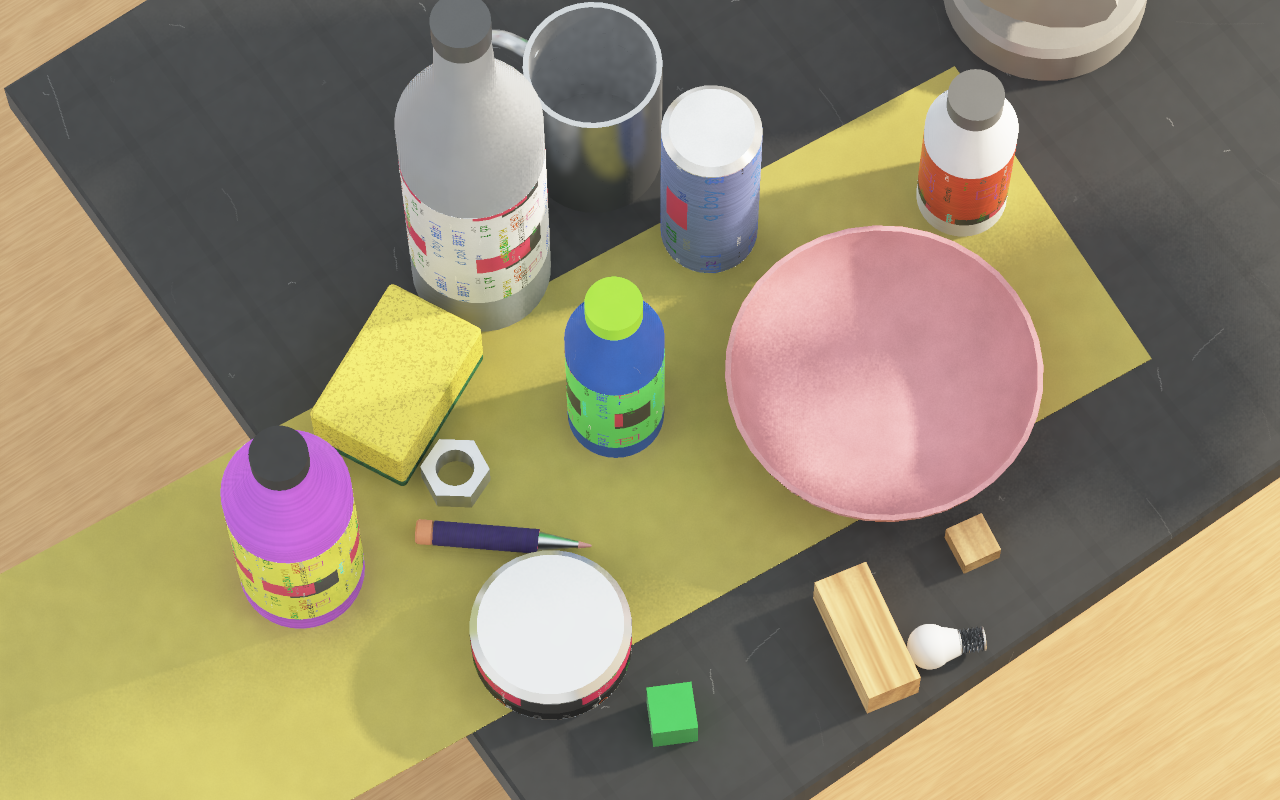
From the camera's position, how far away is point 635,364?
238.6 cm

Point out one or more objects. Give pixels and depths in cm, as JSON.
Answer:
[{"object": "block", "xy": [672, 714], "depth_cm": 241.3}]

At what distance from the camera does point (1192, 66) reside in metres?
2.577

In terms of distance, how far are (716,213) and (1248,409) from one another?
0.310 metres

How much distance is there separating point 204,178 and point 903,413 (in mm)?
407

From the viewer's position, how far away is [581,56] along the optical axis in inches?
99.36

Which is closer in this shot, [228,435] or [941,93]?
[941,93]

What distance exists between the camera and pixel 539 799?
7.939ft

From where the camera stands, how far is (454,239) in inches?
94.70

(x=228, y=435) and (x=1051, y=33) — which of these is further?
(x=228, y=435)

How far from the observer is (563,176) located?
251.0cm

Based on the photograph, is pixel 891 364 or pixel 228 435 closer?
pixel 891 364

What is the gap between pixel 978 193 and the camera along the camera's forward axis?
2486mm

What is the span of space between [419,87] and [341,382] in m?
0.205

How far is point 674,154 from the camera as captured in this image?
2.411 metres

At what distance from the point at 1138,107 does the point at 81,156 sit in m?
0.585

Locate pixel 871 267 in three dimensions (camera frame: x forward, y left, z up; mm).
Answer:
(2509, -125, 72)

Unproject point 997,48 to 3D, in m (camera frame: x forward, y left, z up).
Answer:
(2.551, -0.197, 0.194)
